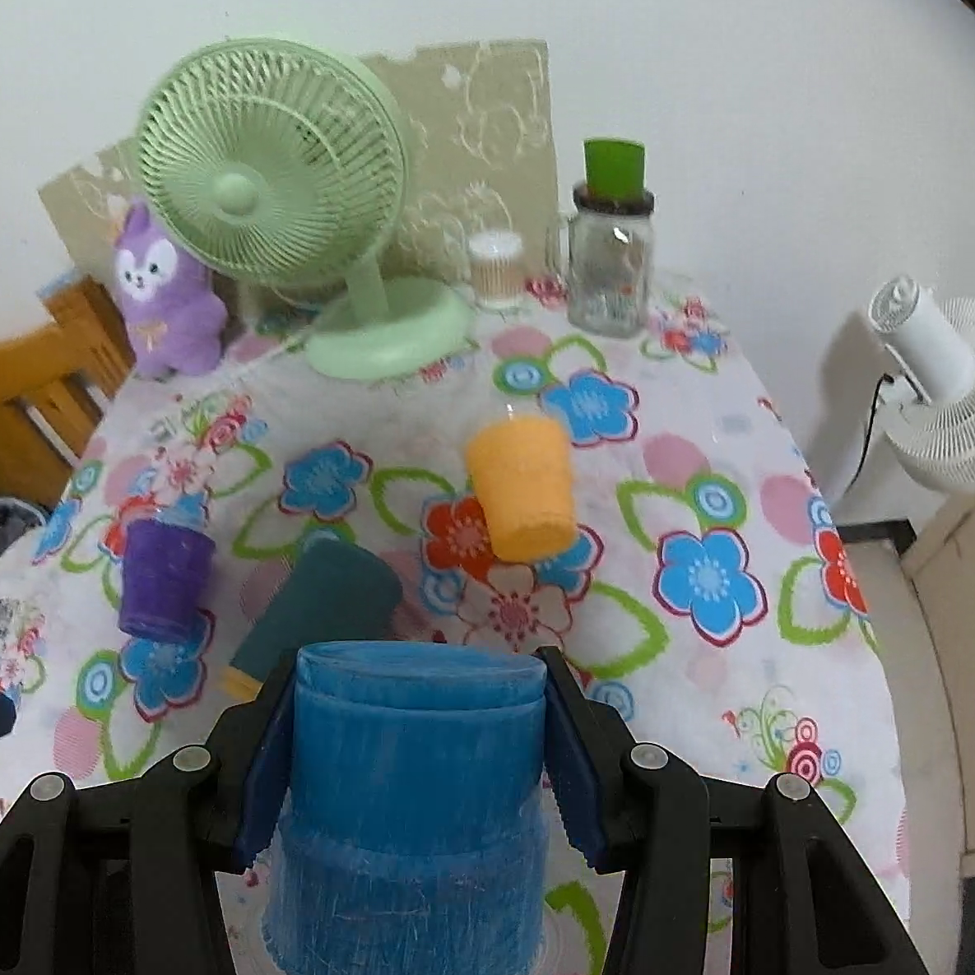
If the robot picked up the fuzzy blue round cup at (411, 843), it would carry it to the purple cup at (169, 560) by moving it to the left in the frame.
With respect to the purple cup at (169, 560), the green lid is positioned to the right in the frame.
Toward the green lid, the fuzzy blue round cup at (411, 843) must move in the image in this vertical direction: up.
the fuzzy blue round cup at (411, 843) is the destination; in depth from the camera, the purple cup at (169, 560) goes closer
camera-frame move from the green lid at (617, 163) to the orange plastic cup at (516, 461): 4 inches left, 10 inches down and 1 inch back
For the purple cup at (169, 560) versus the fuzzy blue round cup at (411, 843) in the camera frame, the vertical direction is up.
